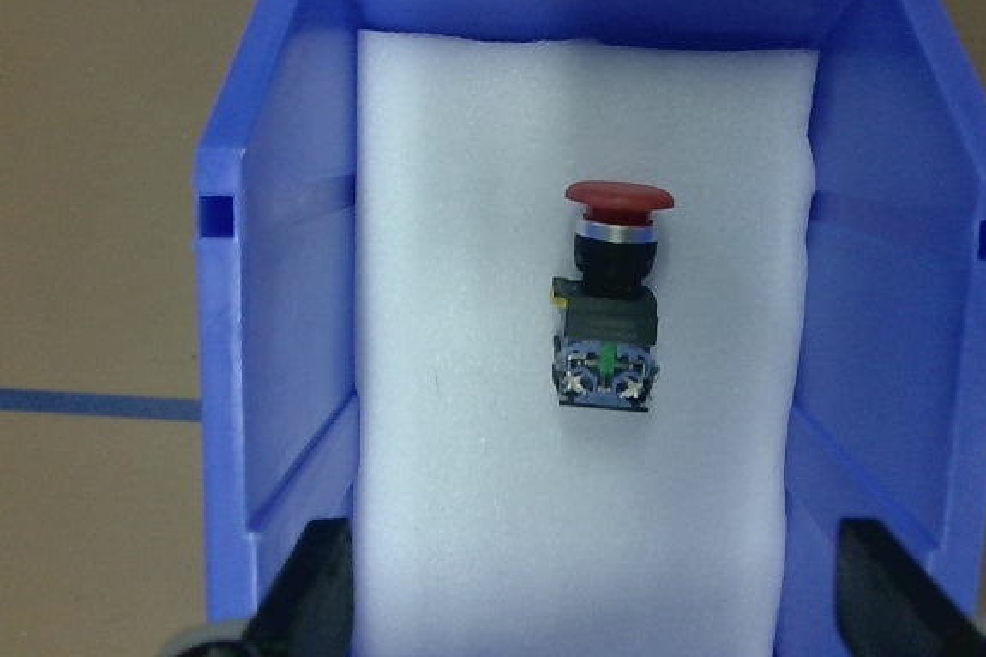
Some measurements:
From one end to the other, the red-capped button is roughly 3 centimeters.
